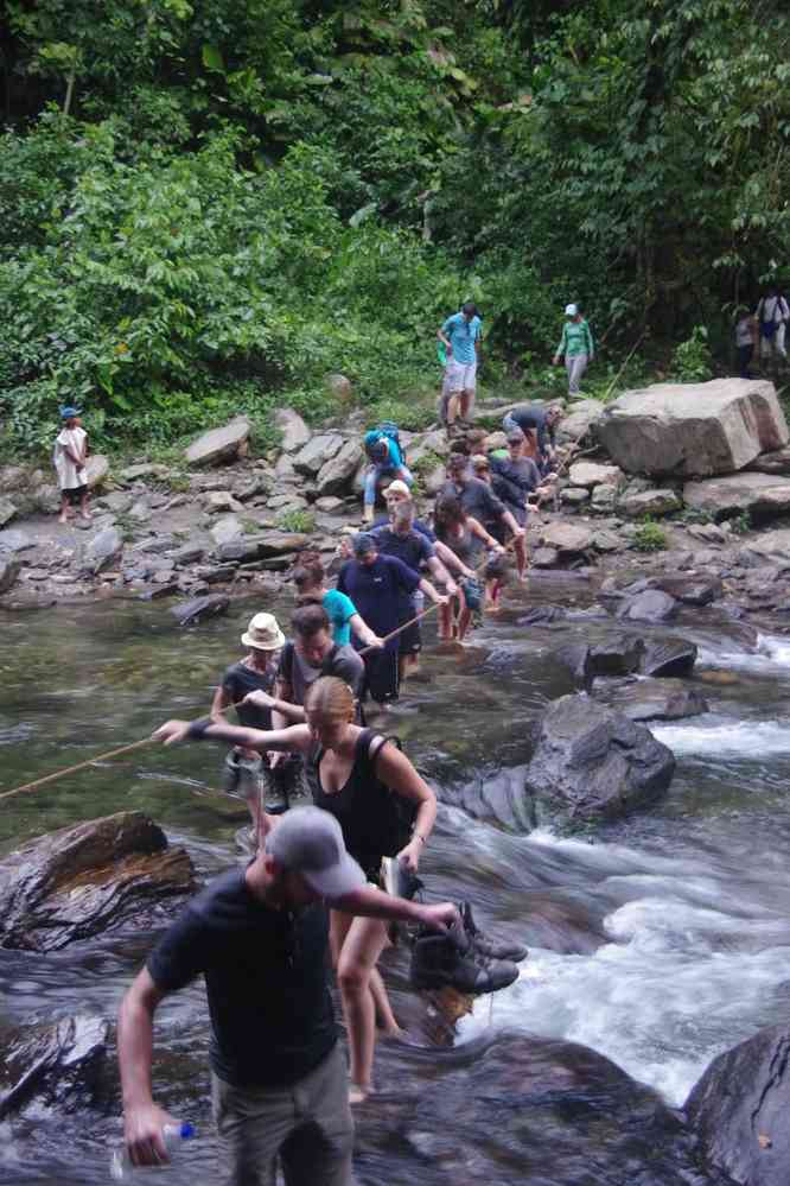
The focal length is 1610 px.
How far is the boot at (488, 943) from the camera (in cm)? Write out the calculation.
Endpoints: (459, 903), (526, 957)
Physical size ≈ 23.7 cm
Apparent size = √((526 - 459)² + (957 - 903)²) = 86 px
Depth = focal length × physical size / apparent size = 1610 × 23.7 / 86 = 443.7 cm
